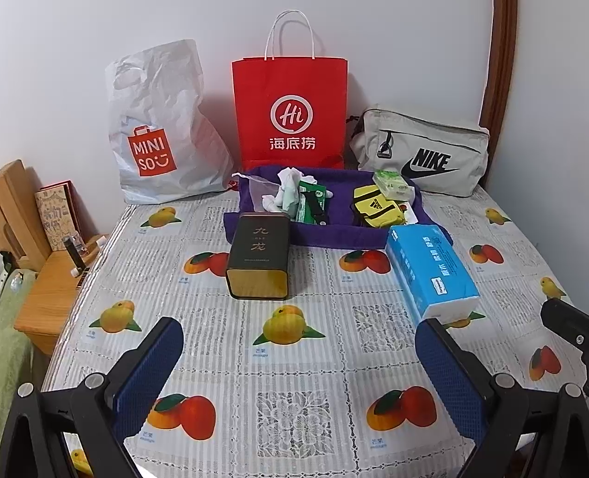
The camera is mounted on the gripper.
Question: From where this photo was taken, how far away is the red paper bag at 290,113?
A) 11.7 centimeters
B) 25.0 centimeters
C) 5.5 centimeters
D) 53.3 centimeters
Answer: D)

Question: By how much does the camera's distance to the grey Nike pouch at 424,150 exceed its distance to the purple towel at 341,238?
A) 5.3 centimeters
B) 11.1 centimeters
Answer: B)

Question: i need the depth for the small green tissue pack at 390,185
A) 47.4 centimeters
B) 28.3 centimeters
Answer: A)

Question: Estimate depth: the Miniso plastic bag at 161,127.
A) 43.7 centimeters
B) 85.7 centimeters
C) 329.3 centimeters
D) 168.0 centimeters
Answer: A)

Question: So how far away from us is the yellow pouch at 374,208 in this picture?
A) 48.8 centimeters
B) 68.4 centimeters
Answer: A)

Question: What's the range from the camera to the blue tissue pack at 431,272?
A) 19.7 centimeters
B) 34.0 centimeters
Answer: B)

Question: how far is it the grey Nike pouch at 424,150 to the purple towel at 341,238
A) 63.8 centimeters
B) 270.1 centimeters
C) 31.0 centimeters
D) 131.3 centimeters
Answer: C)

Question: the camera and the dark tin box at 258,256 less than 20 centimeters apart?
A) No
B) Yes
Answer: A)

